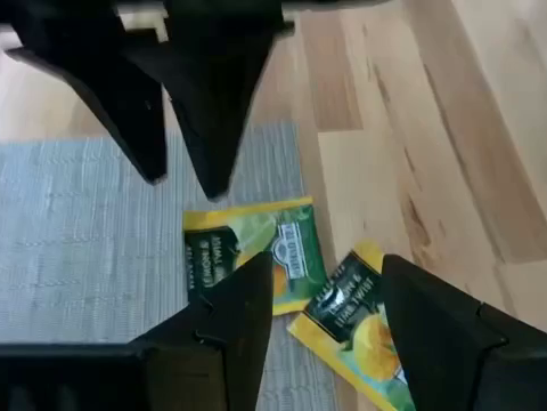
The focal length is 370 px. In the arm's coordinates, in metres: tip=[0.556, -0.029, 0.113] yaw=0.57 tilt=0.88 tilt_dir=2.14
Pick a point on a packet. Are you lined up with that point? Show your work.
Packet: pixel (341, 324)
Spot straight below the gripper: (321, 338)
Gap right in the image ≈ 0.010 m
Gap up in the image ≈ 0.007 m
Image right, in the arm's axes = (cos(yaw), sin(yaw)) = (cos(0.57), sin(0.57)) = (0.842, 0.540)
Image up, in the arm's axes = (-sin(yaw), cos(yaw)) = (-0.540, 0.842)
Move = gap right × image right + gap up × image up = 0.010 × (0.842, 0.540) + 0.007 × (-0.540, 0.842) = (0.005, 0.011) m
Target = tip + move = (0.556, -0.029) + (0.005, 0.011) = (0.561, -0.018) m
Distance to move = √(0.005² + 0.011²) = 0.012 m
Lined up (within 0.02 m)? 0.012 < 0.02, so yes
